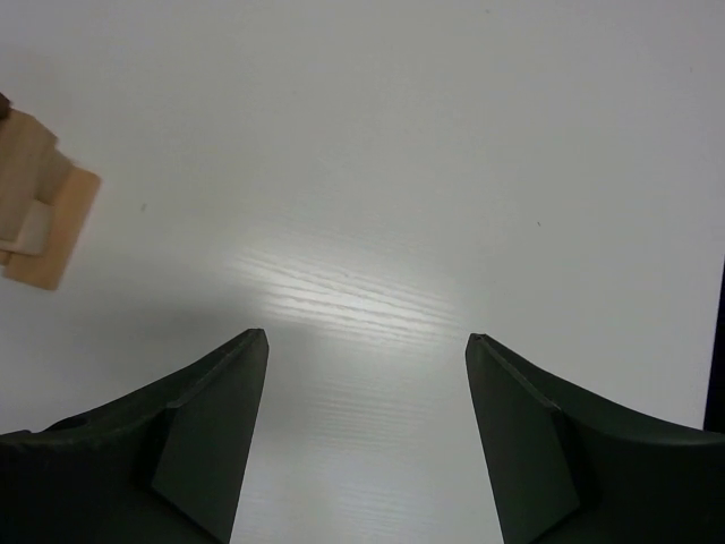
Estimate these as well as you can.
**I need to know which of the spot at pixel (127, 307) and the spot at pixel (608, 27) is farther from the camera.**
the spot at pixel (608, 27)

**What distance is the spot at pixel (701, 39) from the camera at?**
421 mm

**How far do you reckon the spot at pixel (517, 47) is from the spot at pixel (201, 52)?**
248 mm

